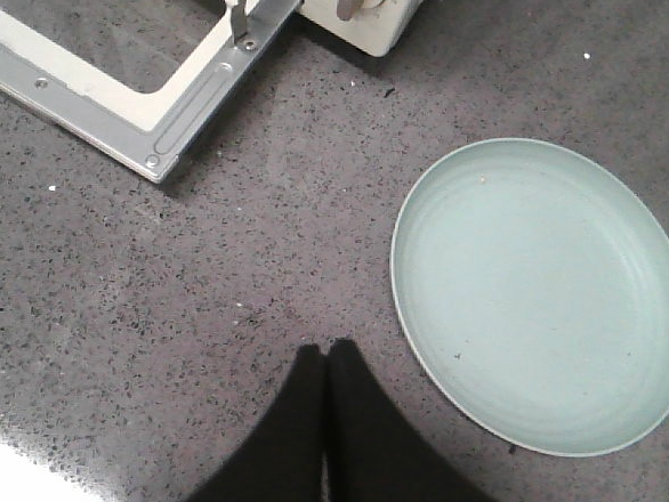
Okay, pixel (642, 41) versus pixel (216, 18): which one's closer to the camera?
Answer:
Pixel (216, 18)
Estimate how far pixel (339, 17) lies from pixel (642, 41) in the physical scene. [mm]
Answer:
Approximately 305 mm
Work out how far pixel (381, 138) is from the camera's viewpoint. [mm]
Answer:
Approximately 389 mm
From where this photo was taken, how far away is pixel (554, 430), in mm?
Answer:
Approximately 330 mm
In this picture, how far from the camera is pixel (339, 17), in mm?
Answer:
Approximately 338 mm
